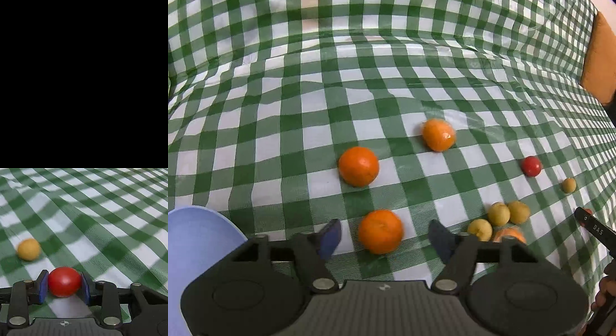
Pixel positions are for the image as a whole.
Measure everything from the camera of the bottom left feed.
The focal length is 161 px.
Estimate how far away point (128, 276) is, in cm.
16.2
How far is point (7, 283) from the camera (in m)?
0.162
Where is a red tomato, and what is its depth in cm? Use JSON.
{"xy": [64, 281], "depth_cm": 12.4}
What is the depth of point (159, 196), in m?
0.310
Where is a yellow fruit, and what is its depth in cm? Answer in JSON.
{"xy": [28, 252], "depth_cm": 17.9}
